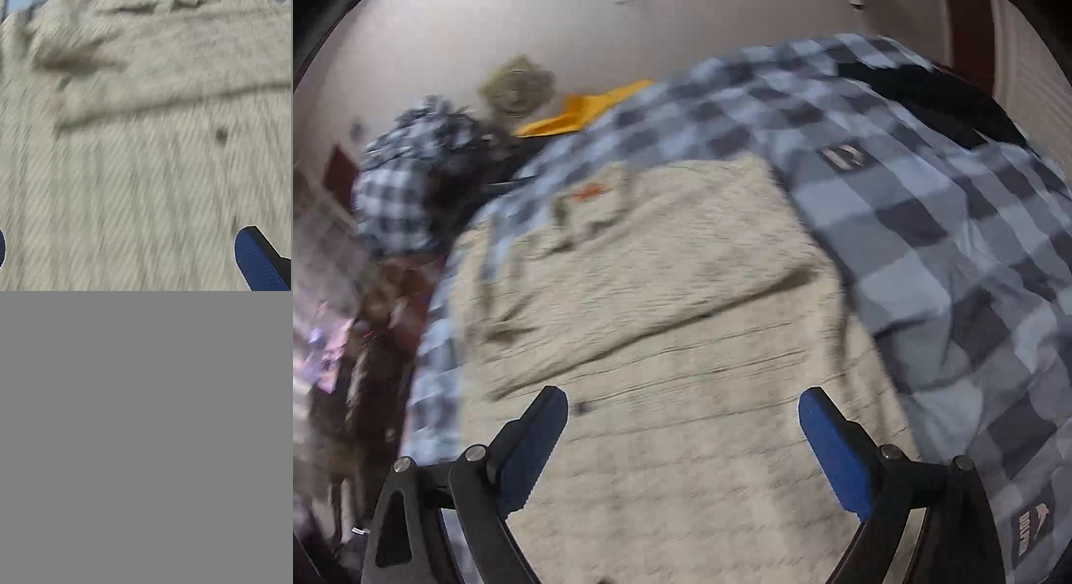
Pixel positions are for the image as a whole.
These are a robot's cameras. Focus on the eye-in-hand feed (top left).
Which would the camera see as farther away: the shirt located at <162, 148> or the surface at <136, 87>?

the surface at <136, 87>

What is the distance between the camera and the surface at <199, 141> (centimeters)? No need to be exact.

~30cm

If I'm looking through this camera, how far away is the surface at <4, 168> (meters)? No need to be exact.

~0.27m

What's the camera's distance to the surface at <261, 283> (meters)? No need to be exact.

~0.09m

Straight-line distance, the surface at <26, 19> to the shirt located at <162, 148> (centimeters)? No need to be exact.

~37cm

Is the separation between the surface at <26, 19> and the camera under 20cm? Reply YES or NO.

NO

